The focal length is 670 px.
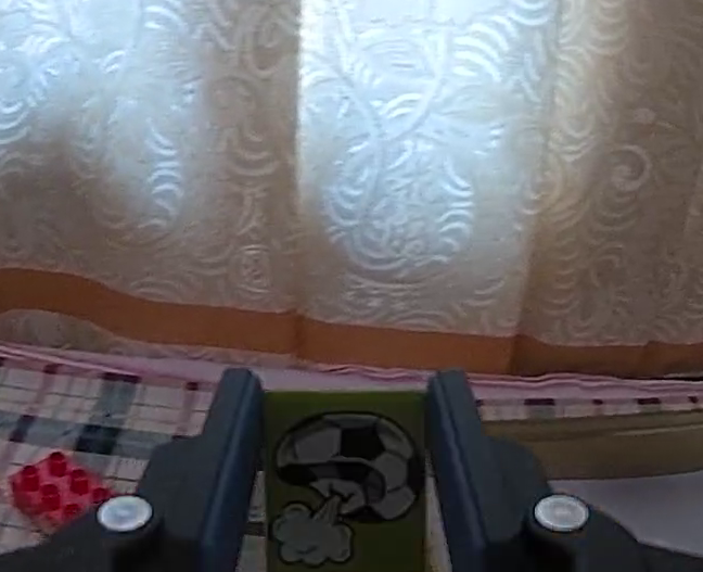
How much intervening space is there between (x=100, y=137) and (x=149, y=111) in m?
0.042

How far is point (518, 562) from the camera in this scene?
0.076m

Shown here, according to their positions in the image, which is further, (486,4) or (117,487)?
(486,4)

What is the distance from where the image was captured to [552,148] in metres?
0.380

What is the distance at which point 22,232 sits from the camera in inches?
15.27

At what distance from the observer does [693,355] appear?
1.512 feet

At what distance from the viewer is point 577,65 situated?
0.363 m

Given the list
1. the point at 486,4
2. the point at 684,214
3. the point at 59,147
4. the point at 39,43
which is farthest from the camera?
the point at 684,214

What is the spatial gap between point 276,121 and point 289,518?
257 millimetres

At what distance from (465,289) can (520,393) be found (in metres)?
0.079

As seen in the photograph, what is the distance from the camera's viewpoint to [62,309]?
0.410 metres

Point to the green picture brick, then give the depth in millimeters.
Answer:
[346, 495], 115 millimeters

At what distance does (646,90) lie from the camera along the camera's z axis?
360 mm

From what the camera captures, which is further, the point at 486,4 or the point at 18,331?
the point at 18,331

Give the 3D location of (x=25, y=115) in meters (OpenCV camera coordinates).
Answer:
(-0.198, -0.100, 0.357)

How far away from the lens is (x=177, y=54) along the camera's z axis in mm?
319

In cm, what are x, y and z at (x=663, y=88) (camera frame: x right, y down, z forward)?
(19.0, -11.6, 35.7)

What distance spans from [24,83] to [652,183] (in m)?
0.393
